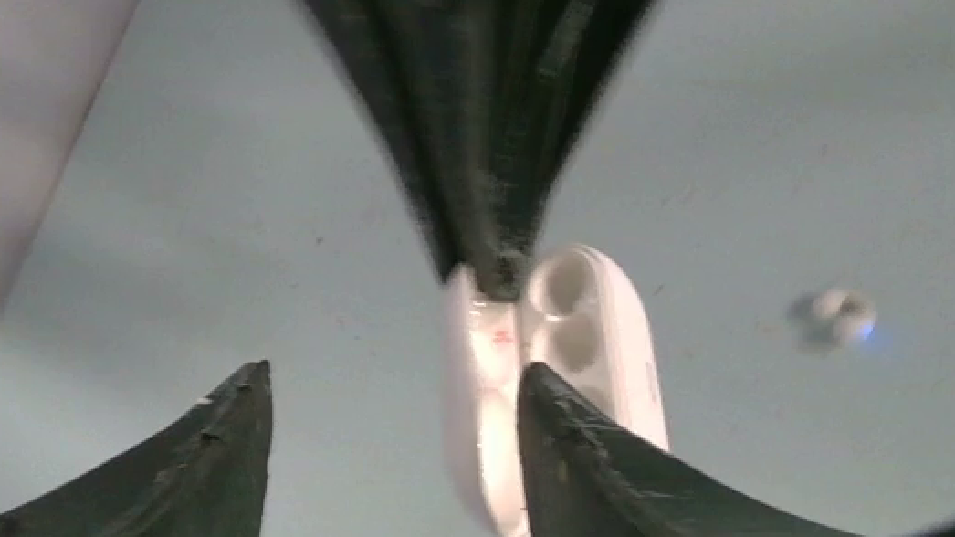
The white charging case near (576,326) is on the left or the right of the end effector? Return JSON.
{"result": "right"}
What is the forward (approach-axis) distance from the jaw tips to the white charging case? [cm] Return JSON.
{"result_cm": 2.3}
